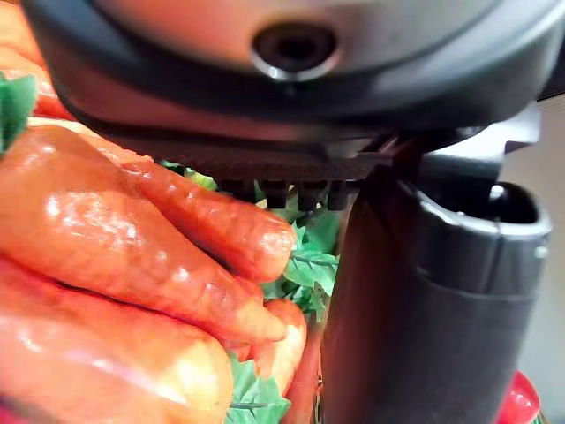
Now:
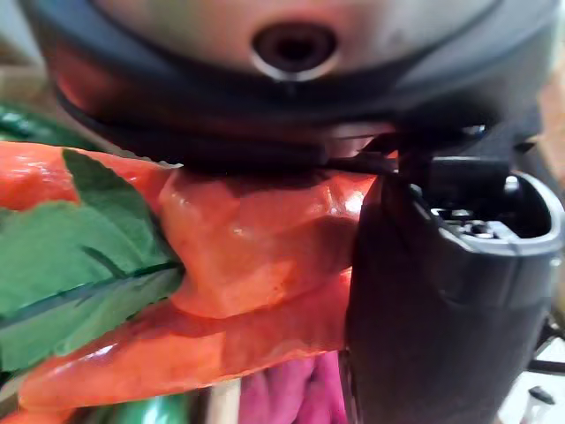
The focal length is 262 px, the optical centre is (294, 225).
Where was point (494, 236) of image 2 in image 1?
moved
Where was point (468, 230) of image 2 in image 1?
moved
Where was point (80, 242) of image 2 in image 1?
out of view
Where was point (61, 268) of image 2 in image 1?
out of view
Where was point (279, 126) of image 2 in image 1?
on the gripper
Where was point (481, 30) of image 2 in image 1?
on the gripper
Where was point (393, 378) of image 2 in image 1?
on the gripper
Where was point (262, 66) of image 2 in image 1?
moved
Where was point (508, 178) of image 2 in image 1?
on the gripper
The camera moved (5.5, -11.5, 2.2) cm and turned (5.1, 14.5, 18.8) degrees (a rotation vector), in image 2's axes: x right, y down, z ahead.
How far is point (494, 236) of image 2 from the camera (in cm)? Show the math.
Match in image 1: it moved, so can't triangulate
Depth ≈ 4.7 cm
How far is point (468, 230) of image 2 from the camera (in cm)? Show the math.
Match in image 1: it moved, so can't triangulate
Depth ≈ 4.9 cm
